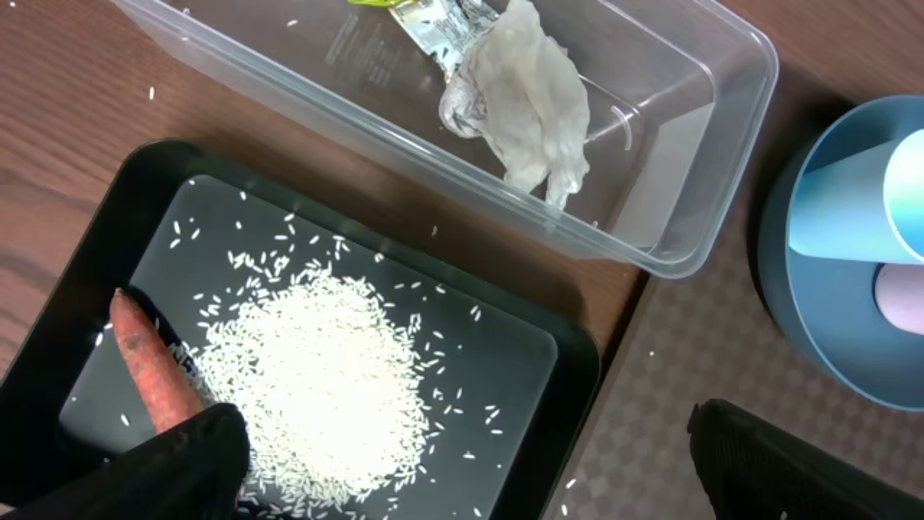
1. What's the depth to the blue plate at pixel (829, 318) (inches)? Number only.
13.2
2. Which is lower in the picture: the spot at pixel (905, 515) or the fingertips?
the spot at pixel (905, 515)
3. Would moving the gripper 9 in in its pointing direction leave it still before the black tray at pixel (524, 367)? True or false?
false
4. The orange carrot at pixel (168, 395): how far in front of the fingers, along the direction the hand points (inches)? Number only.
4.5
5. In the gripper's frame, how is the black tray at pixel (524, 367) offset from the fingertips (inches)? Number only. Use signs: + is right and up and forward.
[1.5, -4.7, 6.6]
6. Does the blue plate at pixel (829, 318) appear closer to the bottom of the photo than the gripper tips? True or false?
false
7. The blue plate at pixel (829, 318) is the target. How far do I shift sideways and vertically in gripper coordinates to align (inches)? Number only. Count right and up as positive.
[10.4, -4.4]
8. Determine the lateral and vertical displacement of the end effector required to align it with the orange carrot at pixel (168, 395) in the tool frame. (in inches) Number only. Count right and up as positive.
[-6.1, -3.8]
